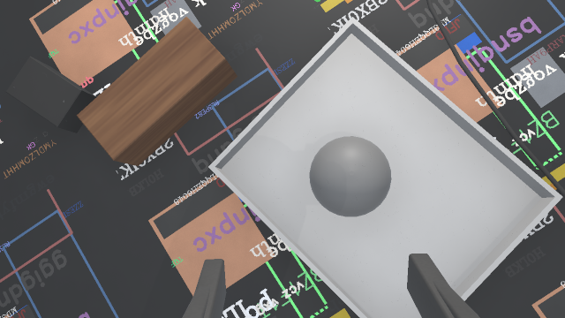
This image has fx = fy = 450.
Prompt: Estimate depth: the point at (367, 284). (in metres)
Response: 0.389

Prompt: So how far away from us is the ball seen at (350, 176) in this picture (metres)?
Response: 0.335

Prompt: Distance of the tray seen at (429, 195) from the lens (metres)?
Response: 0.392

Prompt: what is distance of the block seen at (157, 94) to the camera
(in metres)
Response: 0.379

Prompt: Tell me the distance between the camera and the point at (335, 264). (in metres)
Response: 0.394

